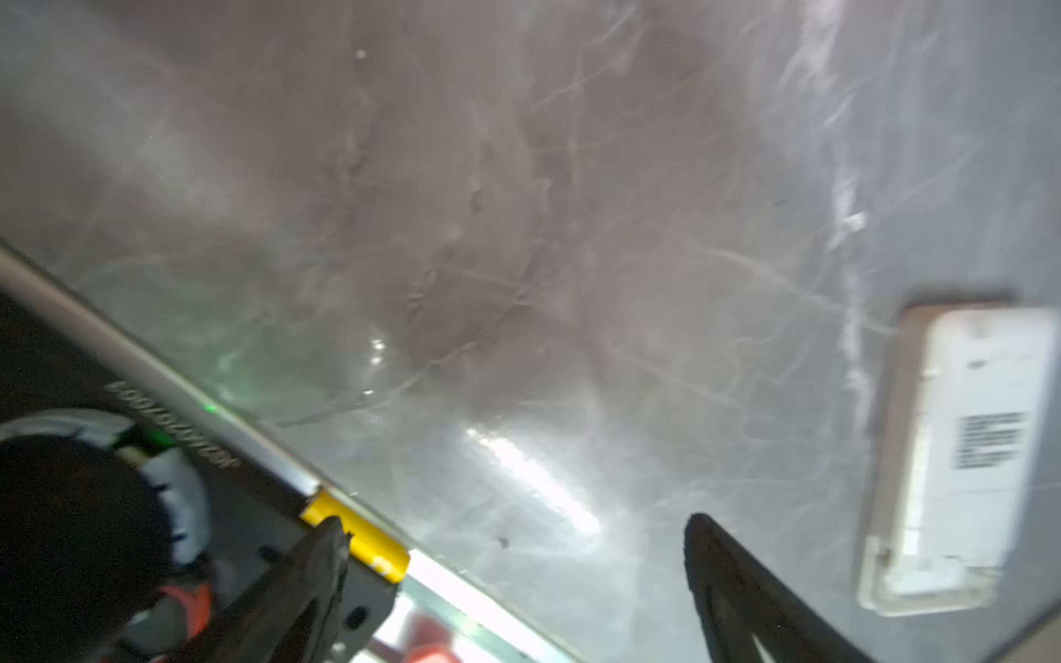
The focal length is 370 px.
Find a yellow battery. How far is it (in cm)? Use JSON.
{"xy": [373, 546], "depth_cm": 13.8}
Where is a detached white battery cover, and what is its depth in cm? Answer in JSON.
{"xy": [937, 503], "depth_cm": 14.7}
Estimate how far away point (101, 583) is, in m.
0.10
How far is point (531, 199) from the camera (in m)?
0.13
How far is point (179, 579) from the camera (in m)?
0.13
